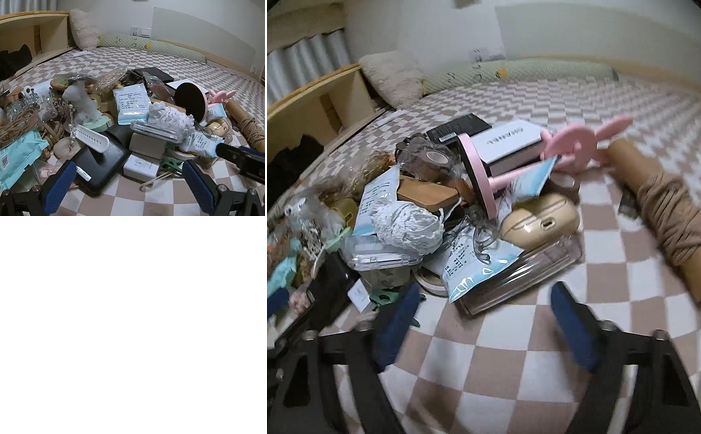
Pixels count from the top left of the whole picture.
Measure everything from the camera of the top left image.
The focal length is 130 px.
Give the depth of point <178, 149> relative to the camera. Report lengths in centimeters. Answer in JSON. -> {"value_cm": 20.0}
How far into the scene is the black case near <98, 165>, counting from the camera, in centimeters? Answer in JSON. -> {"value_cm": 14.3}
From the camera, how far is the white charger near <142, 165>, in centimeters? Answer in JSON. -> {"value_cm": 15.6}
